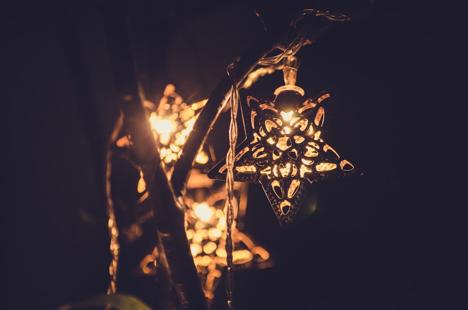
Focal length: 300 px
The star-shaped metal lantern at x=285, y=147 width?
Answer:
roughly 6.3 cm
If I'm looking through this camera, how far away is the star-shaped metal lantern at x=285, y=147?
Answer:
It's roughly 13.0 cm from the lens.
